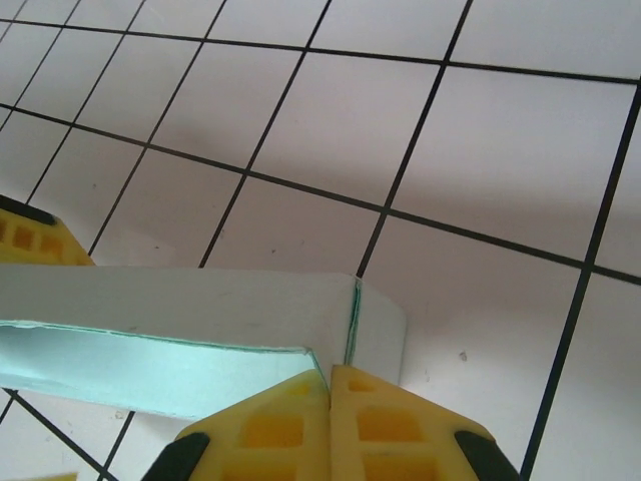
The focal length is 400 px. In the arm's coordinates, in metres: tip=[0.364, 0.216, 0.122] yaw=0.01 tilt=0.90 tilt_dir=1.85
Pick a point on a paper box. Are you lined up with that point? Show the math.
Paper box: pixel (258, 333)
Going straight down, the gripper lands at: (402, 398)
Error right in the picture ≈ -0.011 m
Error up in the picture ≈ 0.012 m
Picture right, in the arm's axes = (cos(yaw), sin(yaw)) = (cos(0.01), sin(0.01)) = (1.000, 0.010)
Picture up, in the arm's axes = (-sin(yaw), cos(yaw)) = (-0.010, 1.000)
Move = error right · picture right + error up · picture up = -0.011 · (1.000, 0.010) + 0.012 · (-0.010, 1.000) = (-0.011, 0.012) m
Target = tip + move = (0.364, 0.216) + (-0.011, 0.012) = (0.353, 0.228) m
Distance to move = √((-0.011)² + 0.012²) = 0.016 m
Lined up (within 0.02 m)? 0.016 < 0.02, so yes
